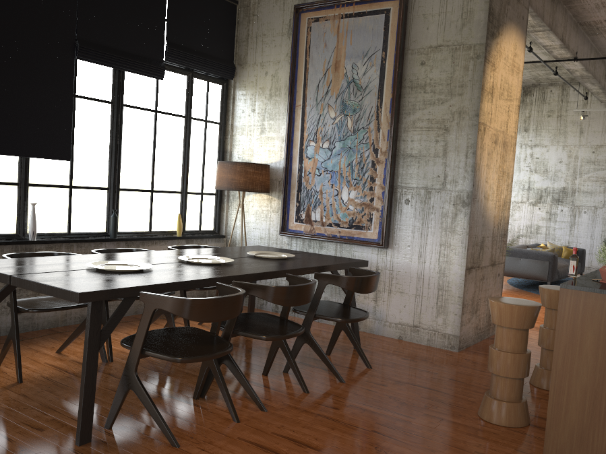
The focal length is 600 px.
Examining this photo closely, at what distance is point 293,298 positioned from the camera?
4.69m

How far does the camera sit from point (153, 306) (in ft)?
12.9

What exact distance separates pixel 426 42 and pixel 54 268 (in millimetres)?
4856

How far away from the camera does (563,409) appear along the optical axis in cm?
375

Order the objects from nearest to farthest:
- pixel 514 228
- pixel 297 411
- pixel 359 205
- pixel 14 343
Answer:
pixel 297 411 < pixel 14 343 < pixel 359 205 < pixel 514 228

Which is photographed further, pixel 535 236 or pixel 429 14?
pixel 535 236

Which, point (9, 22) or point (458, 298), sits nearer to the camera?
point (9, 22)

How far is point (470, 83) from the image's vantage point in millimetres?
6765

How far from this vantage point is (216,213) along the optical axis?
349 inches

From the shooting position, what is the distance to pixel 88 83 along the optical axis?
274 inches

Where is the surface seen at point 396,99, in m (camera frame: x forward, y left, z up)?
(7.18, -1.12, 1.53)

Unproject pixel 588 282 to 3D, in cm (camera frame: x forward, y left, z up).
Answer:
(392, -188, -37)

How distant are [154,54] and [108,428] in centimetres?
501

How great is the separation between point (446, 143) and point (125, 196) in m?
3.98

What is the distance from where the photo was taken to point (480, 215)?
7074mm

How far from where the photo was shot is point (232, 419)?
4435 mm

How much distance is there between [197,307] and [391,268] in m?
3.91

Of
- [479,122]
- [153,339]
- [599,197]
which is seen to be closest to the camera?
[153,339]

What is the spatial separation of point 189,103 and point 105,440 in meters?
5.30

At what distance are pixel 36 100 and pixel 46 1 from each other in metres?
1.05

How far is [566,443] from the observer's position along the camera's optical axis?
3736 millimetres

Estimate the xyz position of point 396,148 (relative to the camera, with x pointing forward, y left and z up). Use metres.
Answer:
(7.31, -1.14, 0.96)

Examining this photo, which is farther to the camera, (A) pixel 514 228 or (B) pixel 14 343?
(A) pixel 514 228
